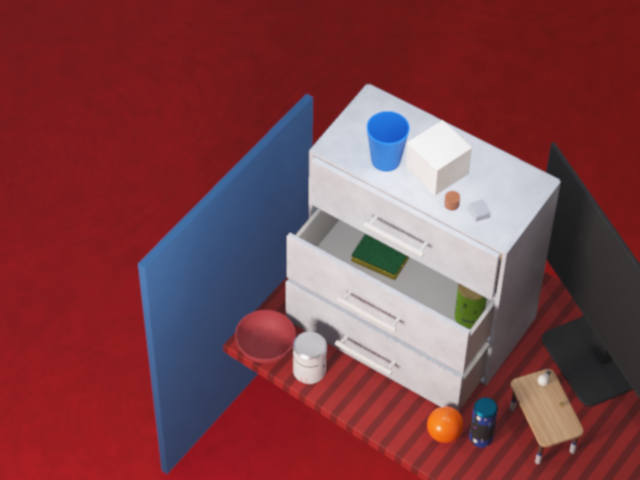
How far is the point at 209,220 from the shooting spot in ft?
14.687

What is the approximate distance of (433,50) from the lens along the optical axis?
5.994 metres

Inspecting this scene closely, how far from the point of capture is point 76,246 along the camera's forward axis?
5.522m

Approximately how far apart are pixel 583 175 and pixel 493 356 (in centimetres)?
160.4

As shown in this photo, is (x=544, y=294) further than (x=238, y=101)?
No

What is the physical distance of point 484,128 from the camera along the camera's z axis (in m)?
5.805

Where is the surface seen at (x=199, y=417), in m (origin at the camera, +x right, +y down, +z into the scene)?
(-0.322, 0.475, 5.062)

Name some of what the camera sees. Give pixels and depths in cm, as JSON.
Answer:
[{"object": "cup", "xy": [387, 139], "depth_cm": 401.9}, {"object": "can", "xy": [309, 357], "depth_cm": 420.2}]

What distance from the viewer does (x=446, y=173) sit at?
12.910ft

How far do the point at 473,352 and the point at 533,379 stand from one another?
17.6cm

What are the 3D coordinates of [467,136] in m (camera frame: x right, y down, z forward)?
(0.317, -0.222, 4.066)

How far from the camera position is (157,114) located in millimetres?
5824

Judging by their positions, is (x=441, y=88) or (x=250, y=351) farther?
(x=441, y=88)

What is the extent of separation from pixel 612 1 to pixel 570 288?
206.2cm

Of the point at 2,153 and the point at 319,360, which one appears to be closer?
the point at 319,360

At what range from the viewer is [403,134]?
397.8cm

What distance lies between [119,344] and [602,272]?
1.706 m

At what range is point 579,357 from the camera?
4.328 metres
